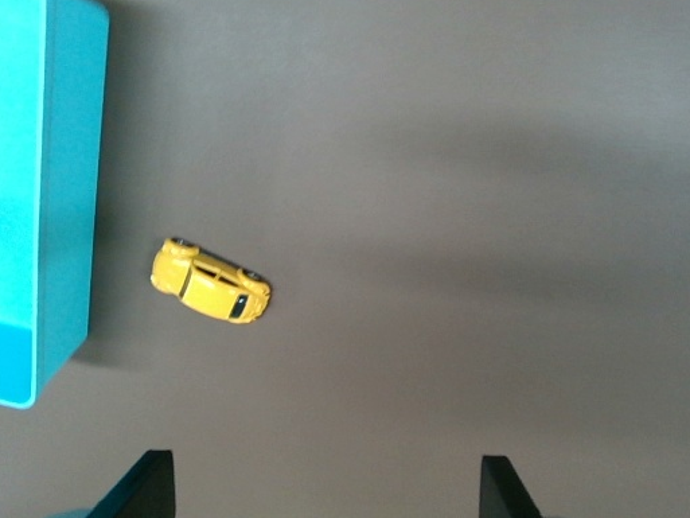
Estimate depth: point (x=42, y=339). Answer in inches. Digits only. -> 16.2
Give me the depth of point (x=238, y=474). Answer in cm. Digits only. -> 54.6
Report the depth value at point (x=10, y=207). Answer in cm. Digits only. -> 47.3
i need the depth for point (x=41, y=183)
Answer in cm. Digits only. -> 36.4
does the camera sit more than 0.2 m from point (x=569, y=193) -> yes
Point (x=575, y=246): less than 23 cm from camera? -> no
